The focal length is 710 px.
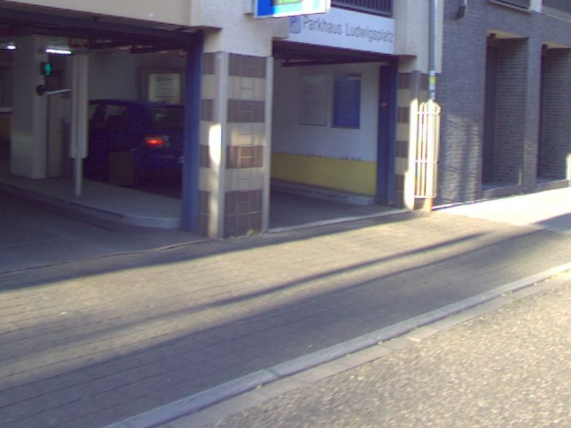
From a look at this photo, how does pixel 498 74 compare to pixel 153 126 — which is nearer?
pixel 153 126

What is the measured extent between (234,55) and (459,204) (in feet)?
16.9

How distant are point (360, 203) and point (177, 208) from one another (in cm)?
322

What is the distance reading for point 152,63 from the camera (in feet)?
49.3

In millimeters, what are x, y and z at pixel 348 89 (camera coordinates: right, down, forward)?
(1045, -2006, 11716)

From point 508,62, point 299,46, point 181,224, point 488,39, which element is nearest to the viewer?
point 181,224

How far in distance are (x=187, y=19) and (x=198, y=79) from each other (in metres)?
0.74

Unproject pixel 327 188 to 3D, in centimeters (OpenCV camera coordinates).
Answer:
(68, -42, 1175)

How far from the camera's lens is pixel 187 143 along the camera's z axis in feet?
26.8

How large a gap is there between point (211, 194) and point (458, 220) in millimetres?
3751

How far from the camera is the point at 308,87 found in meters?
12.3

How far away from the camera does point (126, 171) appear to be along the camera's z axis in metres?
11.4

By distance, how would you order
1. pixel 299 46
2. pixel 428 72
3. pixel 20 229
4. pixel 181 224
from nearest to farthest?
pixel 20 229 → pixel 181 224 → pixel 299 46 → pixel 428 72

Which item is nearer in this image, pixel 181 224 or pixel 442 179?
pixel 181 224

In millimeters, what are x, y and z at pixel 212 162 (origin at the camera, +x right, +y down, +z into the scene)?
(-820, -554, 7815)

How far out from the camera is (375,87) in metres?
11.4

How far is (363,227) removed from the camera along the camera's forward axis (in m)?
8.79

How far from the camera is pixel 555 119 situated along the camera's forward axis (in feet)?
50.6

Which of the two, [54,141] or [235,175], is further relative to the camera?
[54,141]

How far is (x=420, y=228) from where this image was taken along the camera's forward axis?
9012mm

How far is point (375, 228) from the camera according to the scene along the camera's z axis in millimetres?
8856

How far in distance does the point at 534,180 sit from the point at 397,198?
419cm

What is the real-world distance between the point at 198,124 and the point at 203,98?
0.30 metres
